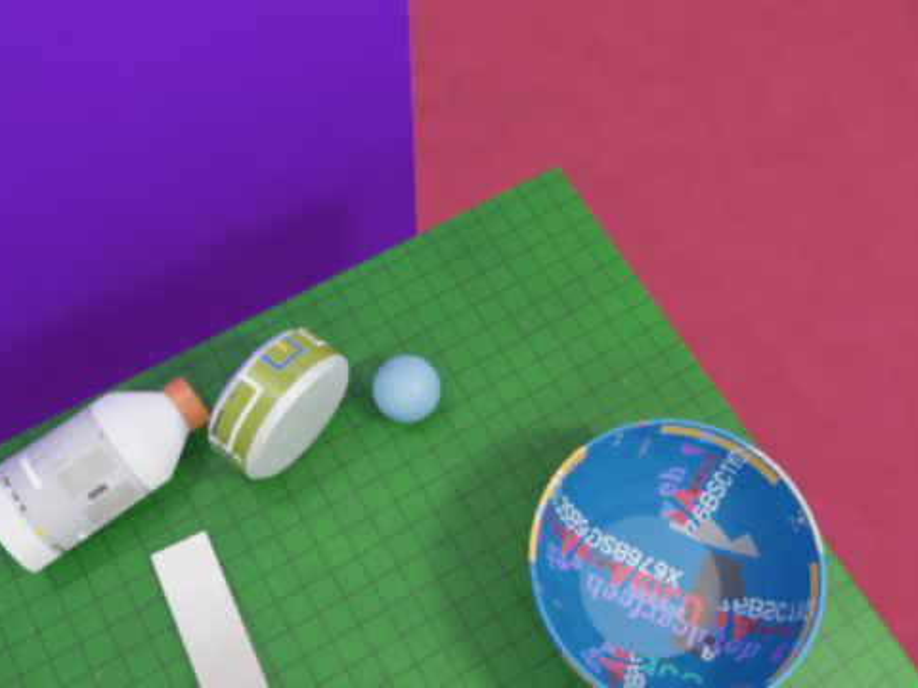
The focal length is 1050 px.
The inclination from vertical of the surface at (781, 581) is 24 deg.
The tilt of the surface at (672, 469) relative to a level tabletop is 61 deg.
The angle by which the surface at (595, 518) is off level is 47 deg.
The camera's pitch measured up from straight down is 23 deg.
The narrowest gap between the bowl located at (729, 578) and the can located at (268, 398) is 0.13 m.
